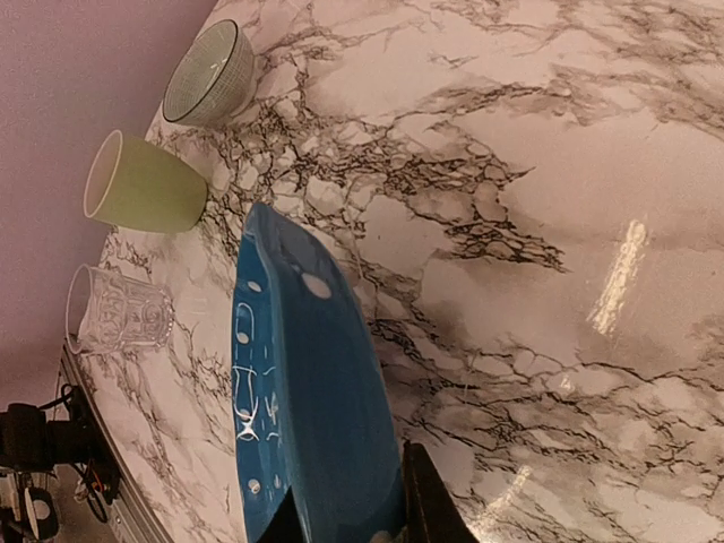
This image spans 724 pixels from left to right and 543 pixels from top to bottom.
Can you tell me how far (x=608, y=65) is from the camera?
0.558ft

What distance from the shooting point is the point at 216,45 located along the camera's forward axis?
337 millimetres

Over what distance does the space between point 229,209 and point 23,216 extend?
0.401m

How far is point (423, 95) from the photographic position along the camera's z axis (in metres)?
0.237

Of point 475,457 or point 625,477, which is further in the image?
point 475,457

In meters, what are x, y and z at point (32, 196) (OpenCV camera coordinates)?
(-0.477, -0.108, 0.439)

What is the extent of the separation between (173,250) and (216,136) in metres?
0.124

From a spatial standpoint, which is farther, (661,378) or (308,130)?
(308,130)

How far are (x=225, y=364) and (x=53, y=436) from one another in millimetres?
330

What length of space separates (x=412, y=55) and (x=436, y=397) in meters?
0.226

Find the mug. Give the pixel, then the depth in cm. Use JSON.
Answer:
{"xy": [141, 183], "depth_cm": 28.3}

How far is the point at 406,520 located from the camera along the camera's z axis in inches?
2.73

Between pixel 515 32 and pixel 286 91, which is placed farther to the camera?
pixel 286 91

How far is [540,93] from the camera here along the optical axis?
19.2 cm

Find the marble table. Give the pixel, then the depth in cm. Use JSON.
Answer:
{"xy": [543, 170], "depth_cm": 18.6}

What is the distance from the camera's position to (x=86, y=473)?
0.399m

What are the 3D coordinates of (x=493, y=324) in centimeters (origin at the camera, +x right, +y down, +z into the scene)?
(7.1, 2.8, 18.8)

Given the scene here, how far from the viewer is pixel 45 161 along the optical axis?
439 mm

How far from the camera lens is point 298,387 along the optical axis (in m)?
0.066
